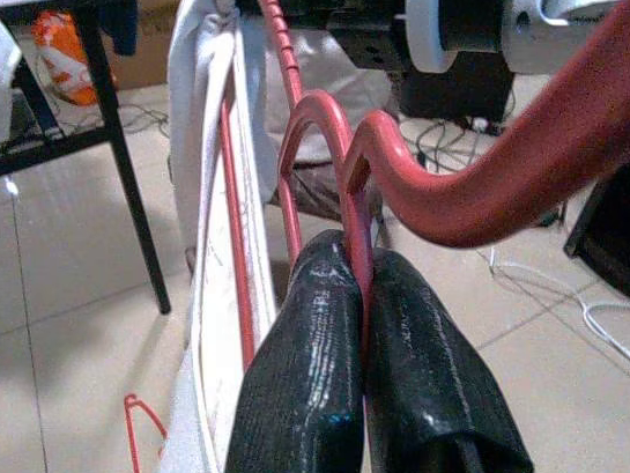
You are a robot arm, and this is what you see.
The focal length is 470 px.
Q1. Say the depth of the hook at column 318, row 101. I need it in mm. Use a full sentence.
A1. From where the picture was taken, the hook at column 318, row 101 is about 99 millimetres away.

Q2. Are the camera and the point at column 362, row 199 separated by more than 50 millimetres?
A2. Yes.

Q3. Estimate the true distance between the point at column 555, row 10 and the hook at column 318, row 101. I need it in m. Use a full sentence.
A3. Going straight from the point at column 555, row 10 to the hook at column 318, row 101 covers 0.117 metres.

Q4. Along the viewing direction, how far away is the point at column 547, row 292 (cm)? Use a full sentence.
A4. The range from the camera to the point at column 547, row 292 is 117.7 centimetres.

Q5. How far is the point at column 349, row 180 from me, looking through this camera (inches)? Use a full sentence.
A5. The point at column 349, row 180 has a depth from the camera of 3.3 inches.

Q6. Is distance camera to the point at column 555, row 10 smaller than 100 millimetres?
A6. No.

